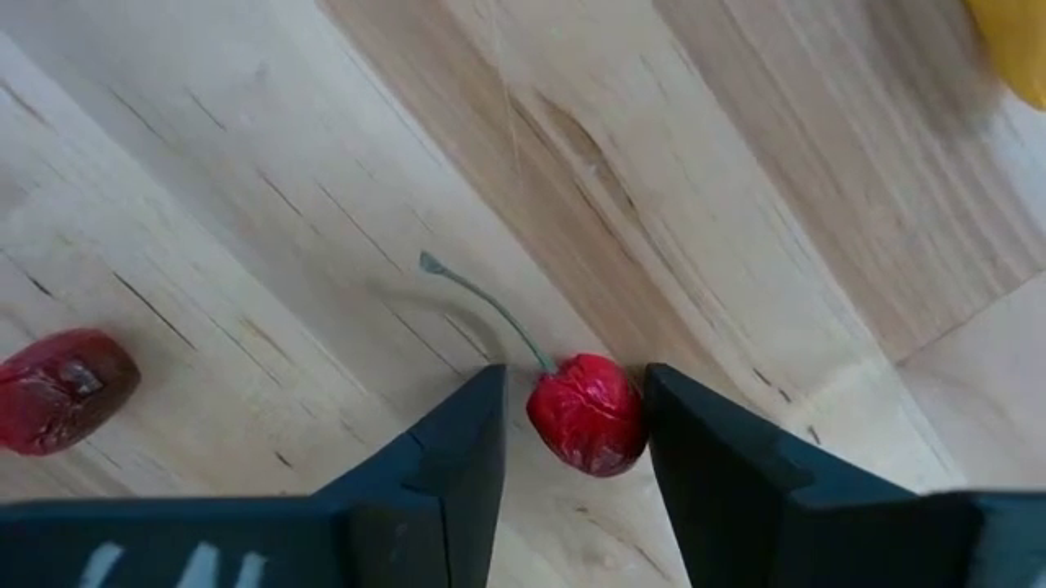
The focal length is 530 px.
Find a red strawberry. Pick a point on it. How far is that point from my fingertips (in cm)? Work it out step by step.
Where the fingertips would meet: pixel (583, 387), depth ≈ 10.9 cm
Red strawberry: pixel (71, 376), depth ≈ 9.3 cm
Forward = object depth - fingertip depth = 9.3 - 10.9 = -1.6 cm
Right of the fingertips ≈ -9.3 cm
Down from the fingertips ≈ -0.4 cm
Total distance = √(forward² + right² + down²) = √((-1.6)² + (-9.3)² + (-0.4)²) = 9.4 cm
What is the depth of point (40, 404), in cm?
9.1
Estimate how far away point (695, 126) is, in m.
0.097
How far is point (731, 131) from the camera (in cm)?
9.8
